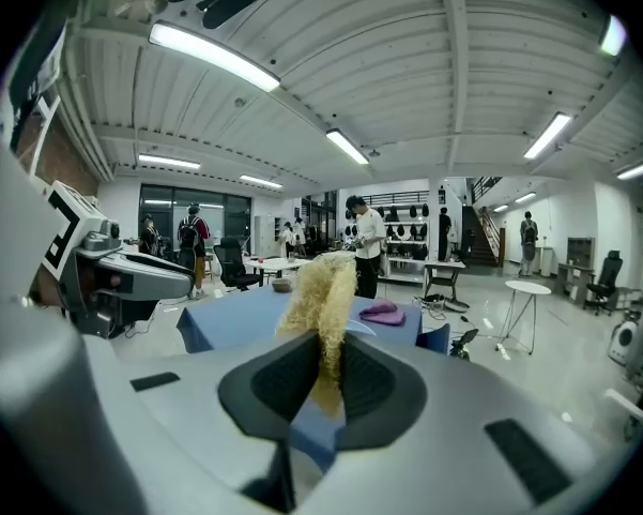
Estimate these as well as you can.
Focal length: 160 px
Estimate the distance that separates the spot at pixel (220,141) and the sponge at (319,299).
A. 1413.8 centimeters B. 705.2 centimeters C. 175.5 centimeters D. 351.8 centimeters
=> D
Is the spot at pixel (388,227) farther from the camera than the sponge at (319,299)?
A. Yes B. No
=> A
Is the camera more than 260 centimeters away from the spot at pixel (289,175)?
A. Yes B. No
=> A
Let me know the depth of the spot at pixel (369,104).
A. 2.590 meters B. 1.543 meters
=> B
